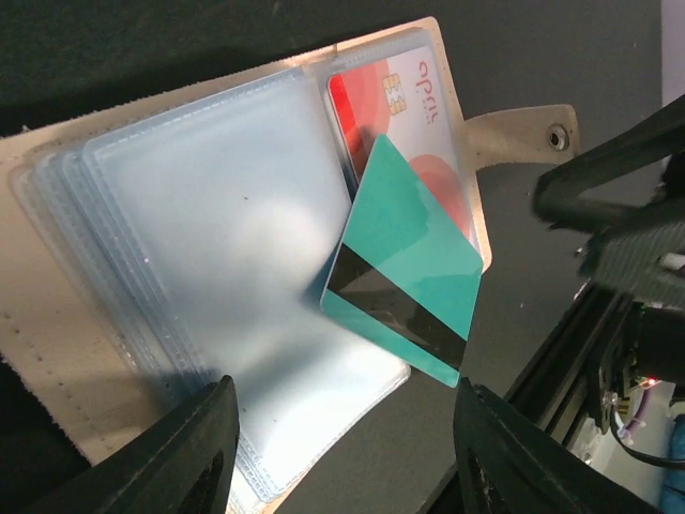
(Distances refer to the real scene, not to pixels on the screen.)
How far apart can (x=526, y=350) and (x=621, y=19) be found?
11.51 inches

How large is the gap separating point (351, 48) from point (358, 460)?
0.421 ft

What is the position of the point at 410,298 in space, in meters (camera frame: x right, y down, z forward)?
(0.020, 0.012, 0.128)

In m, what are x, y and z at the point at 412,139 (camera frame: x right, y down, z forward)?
(0.023, -0.040, 0.138)

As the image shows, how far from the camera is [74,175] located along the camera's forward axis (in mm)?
69

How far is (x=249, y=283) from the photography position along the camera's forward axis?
94 millimetres

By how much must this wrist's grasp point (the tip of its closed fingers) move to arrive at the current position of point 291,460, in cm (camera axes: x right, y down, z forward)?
(-1.4, 1.9, 1.4)

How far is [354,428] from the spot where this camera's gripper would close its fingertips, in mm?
45

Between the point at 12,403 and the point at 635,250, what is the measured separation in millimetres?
141

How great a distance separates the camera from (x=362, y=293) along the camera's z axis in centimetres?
11.3

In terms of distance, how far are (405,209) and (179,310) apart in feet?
0.232

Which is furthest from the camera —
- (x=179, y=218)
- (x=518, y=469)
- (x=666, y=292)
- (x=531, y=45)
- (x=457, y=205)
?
(x=531, y=45)

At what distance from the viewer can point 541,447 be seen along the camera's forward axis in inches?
2.49

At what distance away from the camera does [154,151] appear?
0.078 metres

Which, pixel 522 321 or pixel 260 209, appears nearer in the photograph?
pixel 260 209

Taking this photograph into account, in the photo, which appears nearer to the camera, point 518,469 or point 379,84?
point 518,469

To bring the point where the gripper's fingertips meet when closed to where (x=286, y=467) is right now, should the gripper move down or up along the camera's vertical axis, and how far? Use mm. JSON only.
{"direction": "down", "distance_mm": 21}

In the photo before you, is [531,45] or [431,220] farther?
[531,45]

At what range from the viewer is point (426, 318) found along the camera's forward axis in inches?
5.33

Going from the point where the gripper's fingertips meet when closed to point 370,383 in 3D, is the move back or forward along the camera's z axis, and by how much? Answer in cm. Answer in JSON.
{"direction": "forward", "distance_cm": 3.0}

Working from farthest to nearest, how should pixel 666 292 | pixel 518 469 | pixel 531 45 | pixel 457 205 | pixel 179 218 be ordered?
pixel 531 45
pixel 457 205
pixel 666 292
pixel 179 218
pixel 518 469

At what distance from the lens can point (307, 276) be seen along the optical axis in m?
0.104

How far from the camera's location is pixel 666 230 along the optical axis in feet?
0.340

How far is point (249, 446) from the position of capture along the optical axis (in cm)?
10.0

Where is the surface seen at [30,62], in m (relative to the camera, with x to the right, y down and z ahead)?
(-0.054, -0.034, 0.072)

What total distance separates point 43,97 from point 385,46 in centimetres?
9.3

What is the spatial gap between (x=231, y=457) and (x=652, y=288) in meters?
0.117
